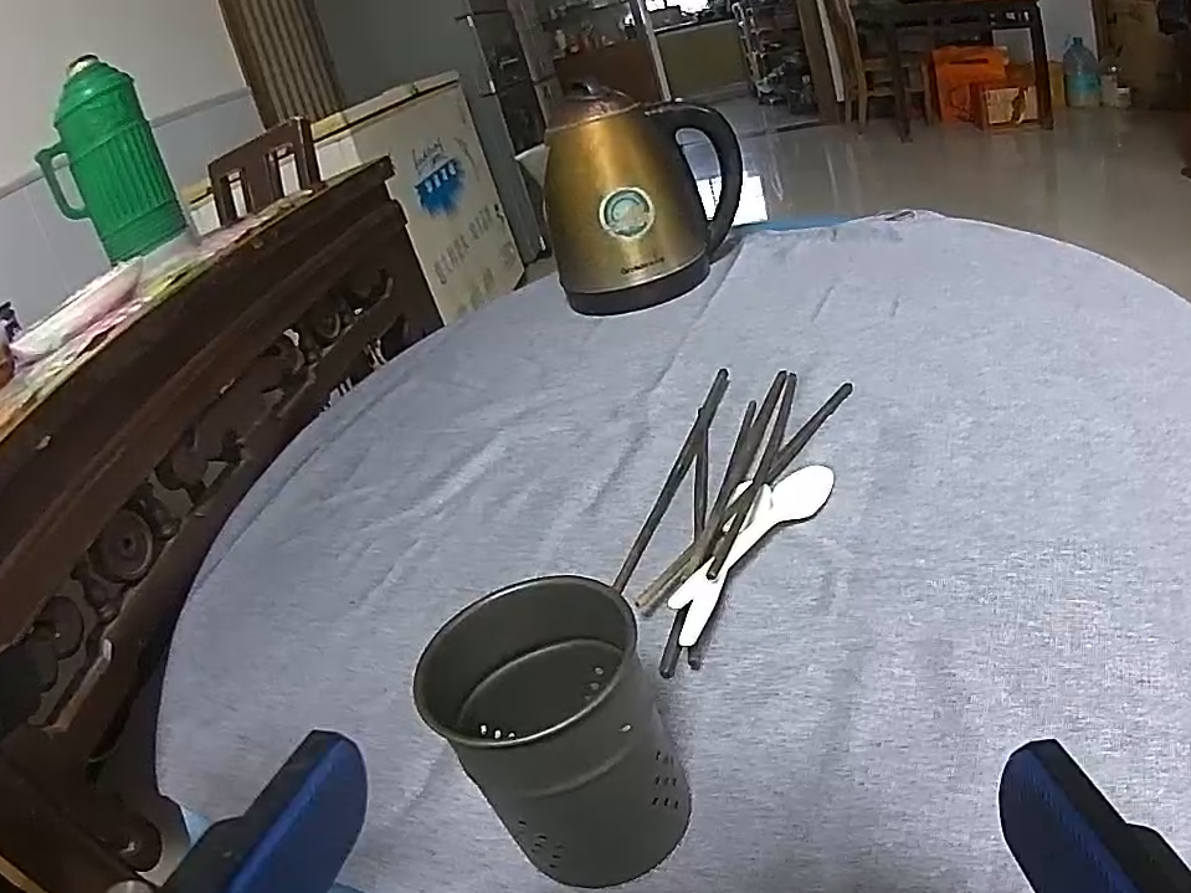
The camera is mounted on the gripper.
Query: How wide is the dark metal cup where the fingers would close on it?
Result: Close to 6.8 cm.
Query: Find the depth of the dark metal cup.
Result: Roughly 29.5 cm.
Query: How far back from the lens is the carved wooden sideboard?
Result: Around 44.3 cm.
